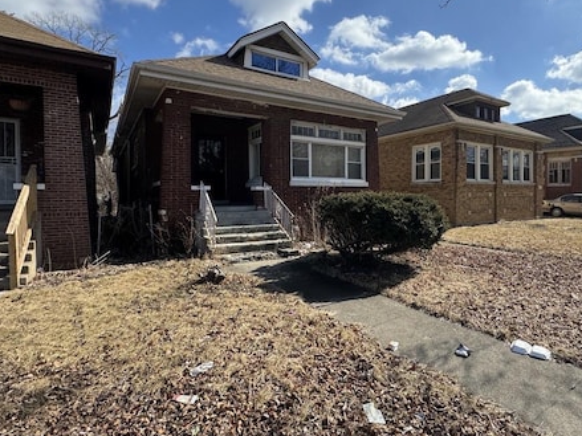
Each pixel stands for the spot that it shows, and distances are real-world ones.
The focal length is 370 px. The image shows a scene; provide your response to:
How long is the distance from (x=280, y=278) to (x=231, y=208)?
418 centimetres

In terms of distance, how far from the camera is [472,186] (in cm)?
1597

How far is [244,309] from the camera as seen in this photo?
518cm

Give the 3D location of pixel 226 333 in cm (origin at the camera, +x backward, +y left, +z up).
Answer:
(-438, 71, -130)

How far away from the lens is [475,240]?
11481 mm

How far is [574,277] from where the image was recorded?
21.6 ft

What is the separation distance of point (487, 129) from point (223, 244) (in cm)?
1364

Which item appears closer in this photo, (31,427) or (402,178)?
(31,427)

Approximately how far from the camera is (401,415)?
276 centimetres

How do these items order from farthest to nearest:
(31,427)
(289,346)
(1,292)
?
1. (1,292)
2. (289,346)
3. (31,427)

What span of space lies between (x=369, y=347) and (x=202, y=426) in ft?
6.19

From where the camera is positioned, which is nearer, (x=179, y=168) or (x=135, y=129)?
(x=179, y=168)

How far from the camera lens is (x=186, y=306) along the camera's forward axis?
17.6 ft

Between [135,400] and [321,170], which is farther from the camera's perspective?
[321,170]

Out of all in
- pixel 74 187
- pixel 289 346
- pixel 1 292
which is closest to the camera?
pixel 289 346

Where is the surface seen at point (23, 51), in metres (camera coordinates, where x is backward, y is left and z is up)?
(-7.52, 5.04, 3.21)

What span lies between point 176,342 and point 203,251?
4.81 metres

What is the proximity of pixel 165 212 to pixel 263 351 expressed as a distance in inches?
261

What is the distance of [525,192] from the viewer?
18124 mm

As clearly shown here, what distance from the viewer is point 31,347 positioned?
4.24 m

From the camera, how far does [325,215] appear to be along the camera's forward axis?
716cm

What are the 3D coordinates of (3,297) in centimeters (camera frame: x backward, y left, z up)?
(-619, 430, -118)

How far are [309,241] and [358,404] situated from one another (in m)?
8.05
